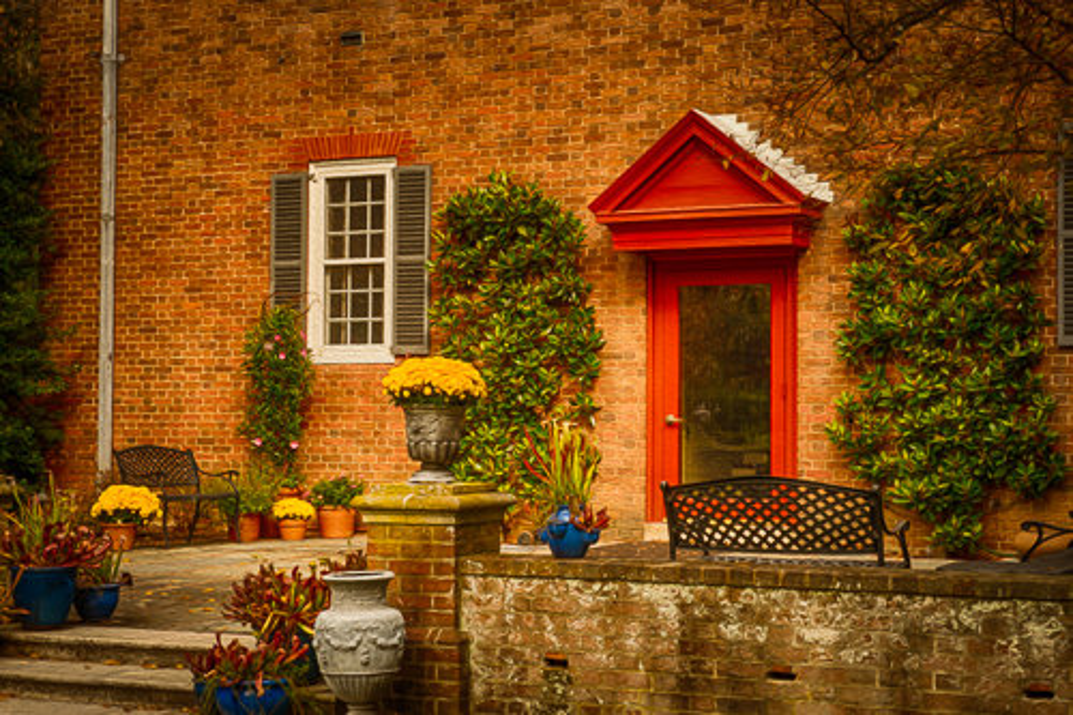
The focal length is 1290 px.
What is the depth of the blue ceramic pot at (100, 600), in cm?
768.0
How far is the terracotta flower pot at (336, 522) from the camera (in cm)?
1189.8
